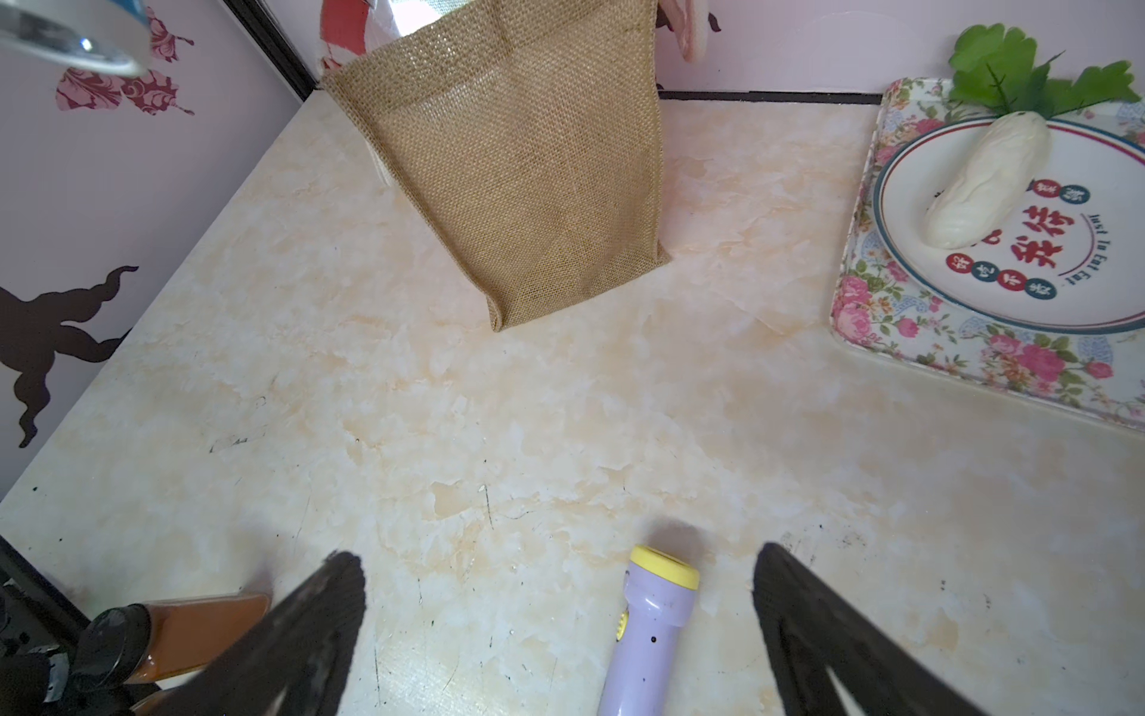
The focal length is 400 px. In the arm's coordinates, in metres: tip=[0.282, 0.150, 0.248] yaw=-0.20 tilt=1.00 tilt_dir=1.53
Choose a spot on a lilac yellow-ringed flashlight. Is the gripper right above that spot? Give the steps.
Lilac yellow-ringed flashlight: at (650, 620)
Going straight down, the gripper lands at: (629, 583)
Error right in the picture ≈ 0.012 m
Error up in the picture ≈ -0.018 m
Picture right, in the arm's axes = (cos(yaw), sin(yaw)) = (cos(-0.20), sin(-0.20)) = (0.980, -0.199)
Picture up, in the arm's axes = (-sin(yaw), cos(yaw)) = (0.199, 0.980)
Move = error right · picture right + error up · picture up = 0.012 · (0.980, -0.199) + (-0.018) · (0.199, 0.980) = (0.008, -0.020) m
Target = tip + move = (0.282, 0.150) + (0.008, -0.020) = (0.290, 0.130) m
Length of the move = √(0.008² + (-0.020)²) = 0.022 m
Lined up (within 0.02 m)? 0.022 ≥ 0.02, so no
